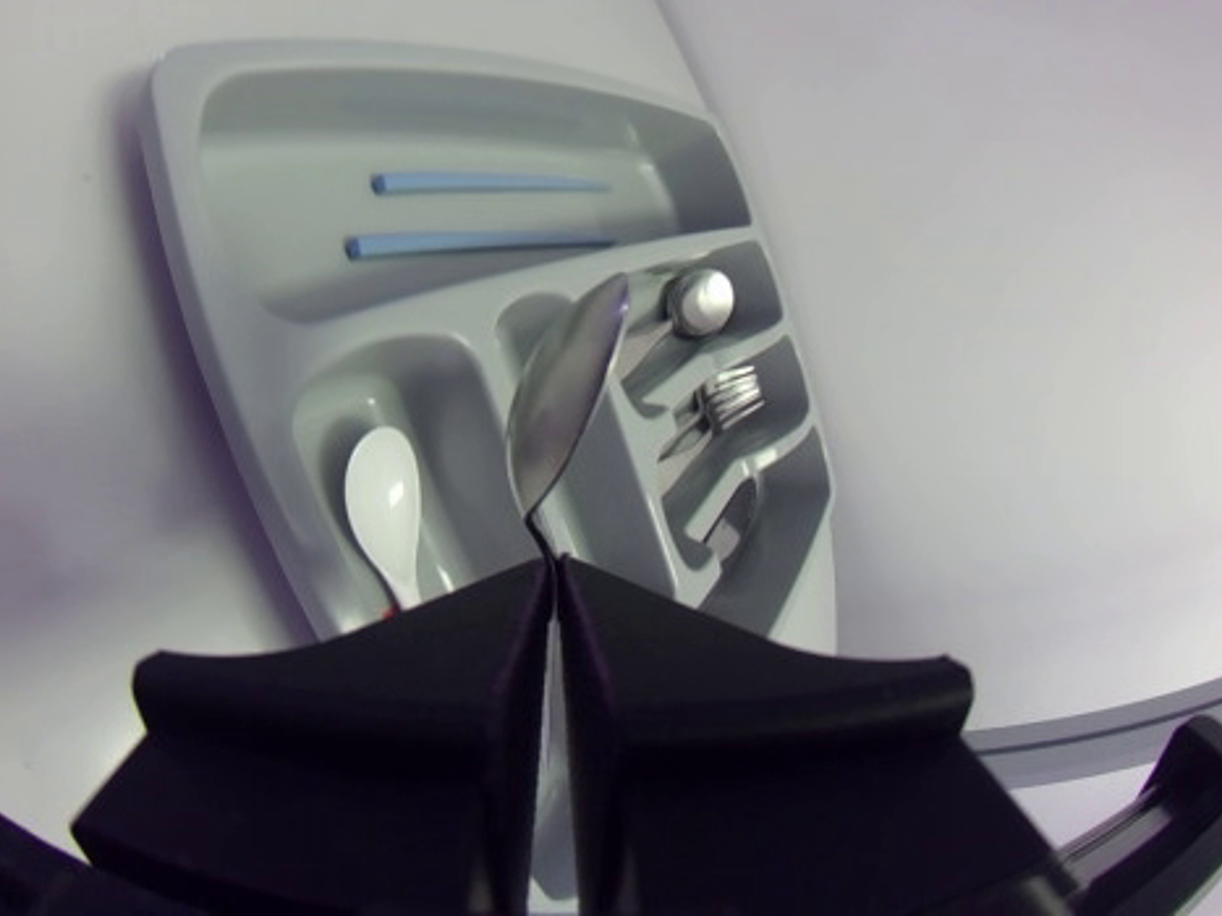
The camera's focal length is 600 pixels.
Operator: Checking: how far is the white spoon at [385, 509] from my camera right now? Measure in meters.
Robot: Approximately 0.171 m.
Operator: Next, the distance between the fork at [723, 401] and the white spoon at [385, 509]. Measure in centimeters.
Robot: About 25.1 cm apart.
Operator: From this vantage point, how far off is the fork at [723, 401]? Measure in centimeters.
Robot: 36.5 cm from the camera.
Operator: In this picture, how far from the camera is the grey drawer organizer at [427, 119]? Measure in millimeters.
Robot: The camera is 196 mm from the grey drawer organizer at [427, 119].
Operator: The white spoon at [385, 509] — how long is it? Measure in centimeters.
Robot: Best guess, 4.4 cm.
